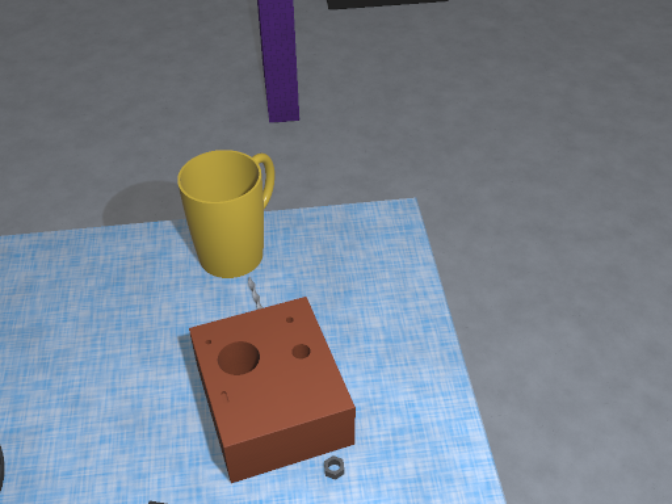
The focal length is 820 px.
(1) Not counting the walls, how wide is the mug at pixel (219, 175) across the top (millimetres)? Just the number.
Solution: 76
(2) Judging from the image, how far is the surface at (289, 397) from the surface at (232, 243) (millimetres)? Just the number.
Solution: 195
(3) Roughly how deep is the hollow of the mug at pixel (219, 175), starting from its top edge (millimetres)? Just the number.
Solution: 105
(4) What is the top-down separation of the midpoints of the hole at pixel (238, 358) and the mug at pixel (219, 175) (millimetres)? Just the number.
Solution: 183
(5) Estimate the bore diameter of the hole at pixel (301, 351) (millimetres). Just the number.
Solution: 16
